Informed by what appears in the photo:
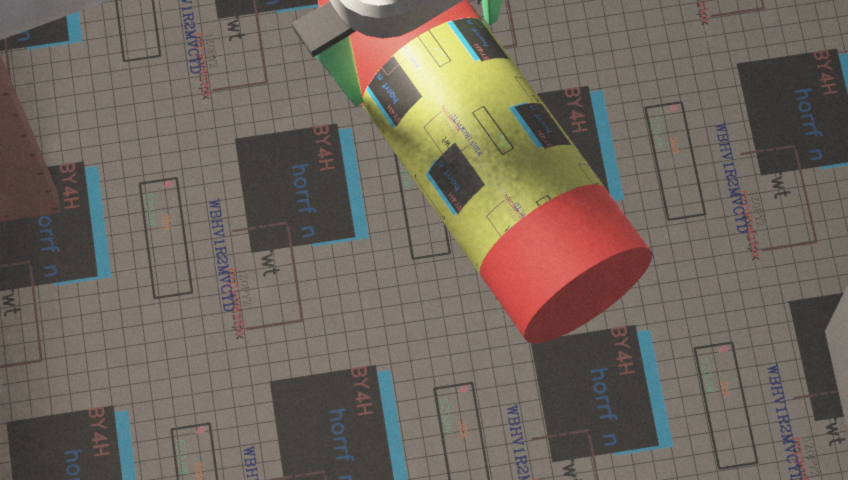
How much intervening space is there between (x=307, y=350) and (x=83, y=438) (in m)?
0.225

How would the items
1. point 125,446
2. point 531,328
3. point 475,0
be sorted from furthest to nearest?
point 475,0
point 125,446
point 531,328

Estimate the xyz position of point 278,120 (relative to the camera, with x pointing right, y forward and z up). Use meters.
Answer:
(-0.142, 2.411, 0.117)

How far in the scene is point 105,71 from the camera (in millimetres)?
2430

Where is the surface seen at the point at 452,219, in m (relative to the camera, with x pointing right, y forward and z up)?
(0.014, 1.221, 0.010)

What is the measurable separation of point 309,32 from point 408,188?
1227 millimetres

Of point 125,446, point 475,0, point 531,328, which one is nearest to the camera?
point 531,328

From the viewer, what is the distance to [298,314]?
2345 mm

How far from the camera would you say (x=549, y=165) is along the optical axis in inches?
47.39

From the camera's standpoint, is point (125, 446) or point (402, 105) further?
point (125, 446)

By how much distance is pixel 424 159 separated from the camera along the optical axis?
4.018 feet

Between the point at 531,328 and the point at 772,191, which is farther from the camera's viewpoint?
the point at 772,191

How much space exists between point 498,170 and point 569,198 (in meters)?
0.037

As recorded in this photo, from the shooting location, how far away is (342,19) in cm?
116.3

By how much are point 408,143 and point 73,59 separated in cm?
125.7

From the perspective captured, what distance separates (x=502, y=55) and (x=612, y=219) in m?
0.107

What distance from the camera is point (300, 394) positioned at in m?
2.319

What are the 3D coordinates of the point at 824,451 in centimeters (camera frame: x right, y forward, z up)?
(37.3, 229.7, -19.7)

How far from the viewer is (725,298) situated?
7.702ft

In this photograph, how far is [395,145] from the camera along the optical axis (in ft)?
4.079

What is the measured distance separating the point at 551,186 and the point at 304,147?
121.9 centimetres

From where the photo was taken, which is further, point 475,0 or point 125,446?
point 475,0

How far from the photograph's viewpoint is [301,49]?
7.994ft
